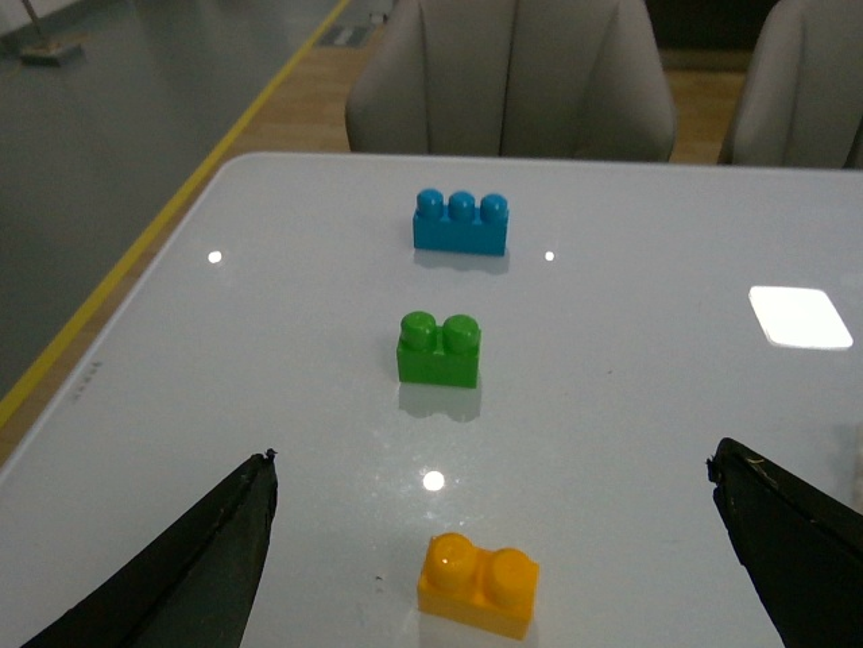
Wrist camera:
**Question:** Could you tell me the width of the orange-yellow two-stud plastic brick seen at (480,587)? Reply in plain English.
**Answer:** Side to side, the width of the orange-yellow two-stud plastic brick seen at (480,587) is about 60 millimetres.

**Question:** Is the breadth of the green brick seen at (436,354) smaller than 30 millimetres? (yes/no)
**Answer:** no

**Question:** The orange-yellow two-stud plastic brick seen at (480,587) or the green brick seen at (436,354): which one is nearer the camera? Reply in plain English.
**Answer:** Checking the orange-yellow two-stud plastic brick seen at (480,587) against the green brick seen at (436,354), the one with less depth is the orange-yellow two-stud plastic brick.

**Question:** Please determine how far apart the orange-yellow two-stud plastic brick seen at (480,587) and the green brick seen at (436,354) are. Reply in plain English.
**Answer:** From the orange-yellow two-stud plastic brick seen at (480,587) to the green brick seen at (436,354) it is 180 millimetres.

